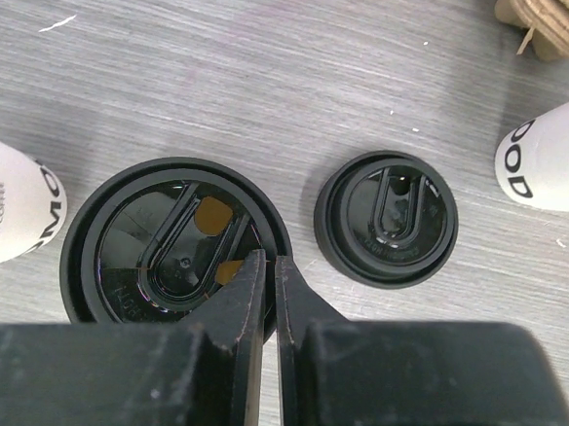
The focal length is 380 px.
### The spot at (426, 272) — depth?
23.7 centimetres, roughly.

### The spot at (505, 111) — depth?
28.9 centimetres, roughly.

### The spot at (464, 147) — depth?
28.4 centimetres, roughly.

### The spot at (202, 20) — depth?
26.2 centimetres, roughly.

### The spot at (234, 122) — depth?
26.4 centimetres, roughly.

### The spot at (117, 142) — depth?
25.4 centimetres, roughly.

